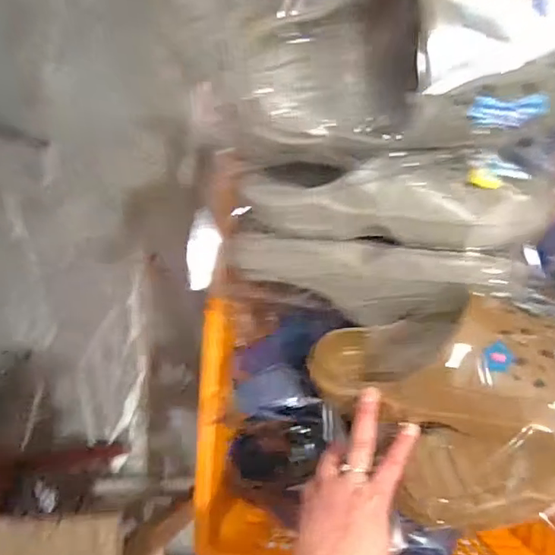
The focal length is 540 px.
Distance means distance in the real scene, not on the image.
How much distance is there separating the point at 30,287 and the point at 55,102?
1.243ft

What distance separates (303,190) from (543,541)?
559 millimetres

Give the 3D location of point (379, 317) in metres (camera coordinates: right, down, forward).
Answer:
(0.101, 0.045, 0.522)

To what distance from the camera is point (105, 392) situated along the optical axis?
112.0cm

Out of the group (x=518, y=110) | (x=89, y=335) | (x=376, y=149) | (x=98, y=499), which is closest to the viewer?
(x=518, y=110)

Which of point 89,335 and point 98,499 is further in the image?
point 89,335

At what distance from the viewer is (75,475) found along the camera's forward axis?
1059 millimetres

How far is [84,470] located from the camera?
3.484 feet

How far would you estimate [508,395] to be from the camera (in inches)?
16.69

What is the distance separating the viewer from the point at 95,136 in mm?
1235

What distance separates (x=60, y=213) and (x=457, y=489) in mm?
1045

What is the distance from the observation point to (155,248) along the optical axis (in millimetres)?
1176

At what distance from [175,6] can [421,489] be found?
3.633 feet

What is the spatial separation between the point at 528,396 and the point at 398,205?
0.644 ft

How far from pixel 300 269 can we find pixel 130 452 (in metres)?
0.730

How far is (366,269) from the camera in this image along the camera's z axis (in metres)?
0.510

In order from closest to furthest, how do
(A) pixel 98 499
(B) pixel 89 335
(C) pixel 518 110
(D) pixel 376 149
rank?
(C) pixel 518 110 < (D) pixel 376 149 < (A) pixel 98 499 < (B) pixel 89 335

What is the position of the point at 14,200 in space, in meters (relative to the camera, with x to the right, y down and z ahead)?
(-0.543, -0.134, 1.247)

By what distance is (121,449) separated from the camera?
3.523ft

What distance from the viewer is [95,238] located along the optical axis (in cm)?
120.1

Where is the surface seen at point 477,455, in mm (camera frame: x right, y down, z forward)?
(174, 156, 434)
